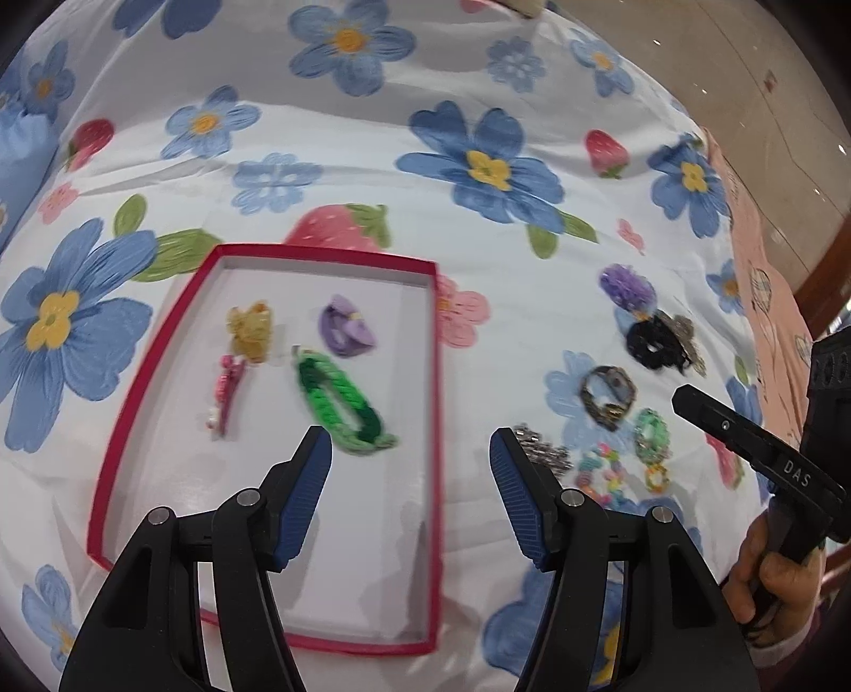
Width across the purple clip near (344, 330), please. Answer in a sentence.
The width of the purple clip near (344, 330) is 0.04 meters.
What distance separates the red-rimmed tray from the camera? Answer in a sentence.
From the viewpoint of this photo, the red-rimmed tray is 0.18 meters away.
